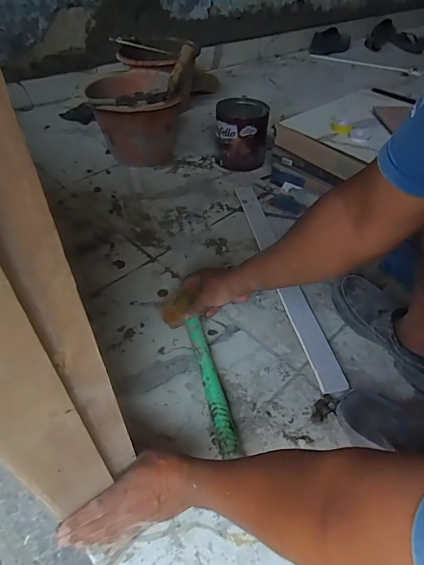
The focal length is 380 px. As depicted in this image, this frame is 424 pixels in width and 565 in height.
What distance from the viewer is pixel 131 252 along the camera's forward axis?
887 millimetres

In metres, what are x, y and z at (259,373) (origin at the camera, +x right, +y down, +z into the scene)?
(0.082, 0.156, 0.663)

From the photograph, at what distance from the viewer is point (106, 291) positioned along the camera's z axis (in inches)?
31.38

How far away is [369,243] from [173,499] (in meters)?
0.358

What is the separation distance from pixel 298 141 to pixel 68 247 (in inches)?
24.42

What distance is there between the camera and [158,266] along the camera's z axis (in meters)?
0.848

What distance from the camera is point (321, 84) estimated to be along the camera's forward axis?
1850 millimetres

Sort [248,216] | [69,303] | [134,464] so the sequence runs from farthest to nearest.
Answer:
1. [248,216]
2. [134,464]
3. [69,303]

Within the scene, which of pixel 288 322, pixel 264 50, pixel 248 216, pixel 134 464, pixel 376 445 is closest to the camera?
pixel 134 464

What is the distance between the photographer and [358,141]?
963 mm

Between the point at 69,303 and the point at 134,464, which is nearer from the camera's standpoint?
the point at 69,303

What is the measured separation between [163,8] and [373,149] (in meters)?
1.085

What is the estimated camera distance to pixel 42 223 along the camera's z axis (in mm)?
214

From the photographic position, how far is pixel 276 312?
2.494 feet

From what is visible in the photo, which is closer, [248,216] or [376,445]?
[376,445]

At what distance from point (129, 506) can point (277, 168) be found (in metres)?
0.884

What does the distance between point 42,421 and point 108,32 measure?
5.296 ft

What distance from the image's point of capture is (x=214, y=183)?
1084mm

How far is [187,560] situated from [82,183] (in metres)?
0.939

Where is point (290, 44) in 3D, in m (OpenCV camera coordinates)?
(0.376, -1.137, 1.834)

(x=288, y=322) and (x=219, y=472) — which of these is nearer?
(x=219, y=472)

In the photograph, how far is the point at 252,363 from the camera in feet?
2.222

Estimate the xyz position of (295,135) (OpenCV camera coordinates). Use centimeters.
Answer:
(21.5, -37.9, 99.1)
